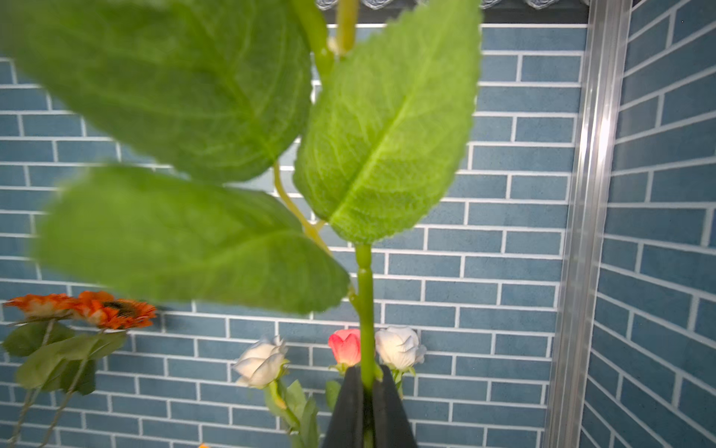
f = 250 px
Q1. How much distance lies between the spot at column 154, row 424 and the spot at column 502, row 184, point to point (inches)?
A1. Best guess: 30.6 in.

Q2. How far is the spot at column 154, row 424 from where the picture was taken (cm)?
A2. I'd estimate 49.9 cm.

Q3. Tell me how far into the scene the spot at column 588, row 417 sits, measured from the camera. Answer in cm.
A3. About 39.8 cm.

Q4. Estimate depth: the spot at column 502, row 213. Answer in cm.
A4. Roughly 41.5 cm.

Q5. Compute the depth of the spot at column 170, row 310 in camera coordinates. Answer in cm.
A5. Roughly 46.9 cm from the viewpoint.

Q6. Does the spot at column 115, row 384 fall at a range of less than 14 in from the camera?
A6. nope

